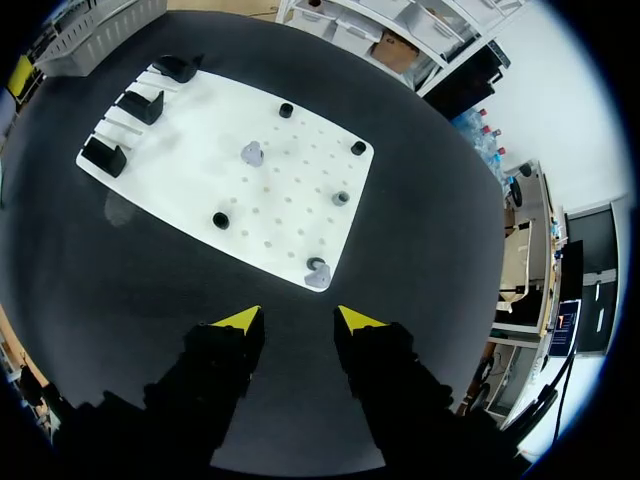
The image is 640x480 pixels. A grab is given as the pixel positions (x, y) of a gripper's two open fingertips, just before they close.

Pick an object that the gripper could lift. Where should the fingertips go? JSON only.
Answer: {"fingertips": [[295, 254], [326, 292]]}

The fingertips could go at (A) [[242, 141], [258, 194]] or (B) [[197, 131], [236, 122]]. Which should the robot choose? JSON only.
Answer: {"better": "A", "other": "misses"}

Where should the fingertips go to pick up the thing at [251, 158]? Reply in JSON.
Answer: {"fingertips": [[227, 164], [273, 167]]}

